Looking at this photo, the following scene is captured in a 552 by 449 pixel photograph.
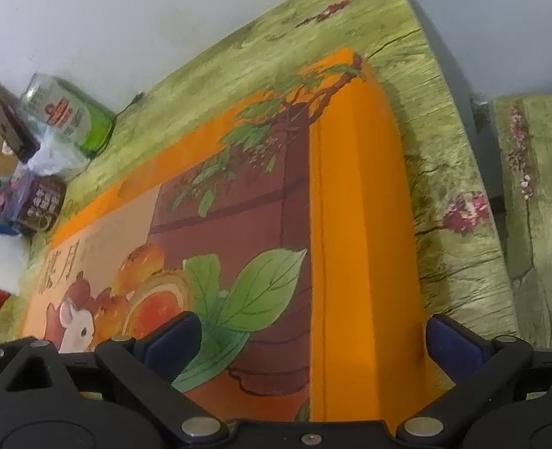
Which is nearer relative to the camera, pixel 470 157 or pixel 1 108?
pixel 470 157

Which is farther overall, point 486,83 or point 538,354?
point 486,83

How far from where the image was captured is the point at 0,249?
0.581m

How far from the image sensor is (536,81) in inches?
18.89

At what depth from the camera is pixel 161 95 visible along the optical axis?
0.503 m

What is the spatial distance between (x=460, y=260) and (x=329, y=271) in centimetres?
9.2

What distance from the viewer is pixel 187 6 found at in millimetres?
416

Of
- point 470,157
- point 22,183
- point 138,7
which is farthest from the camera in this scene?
point 22,183

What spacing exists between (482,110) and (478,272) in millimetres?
501

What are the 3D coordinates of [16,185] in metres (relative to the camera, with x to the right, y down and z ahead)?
(-0.495, -0.073, 0.593)

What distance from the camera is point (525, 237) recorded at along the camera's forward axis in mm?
436

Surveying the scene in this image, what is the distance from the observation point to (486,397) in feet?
0.193

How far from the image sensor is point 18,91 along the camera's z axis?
1.671 ft

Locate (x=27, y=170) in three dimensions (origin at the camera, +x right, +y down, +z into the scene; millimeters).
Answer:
(-446, -94, 564)

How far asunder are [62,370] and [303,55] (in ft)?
1.117

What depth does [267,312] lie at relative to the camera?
0.145 meters

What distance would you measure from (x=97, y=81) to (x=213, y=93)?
0.800 feet

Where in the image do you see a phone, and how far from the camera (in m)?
(6, 120), 0.508 m
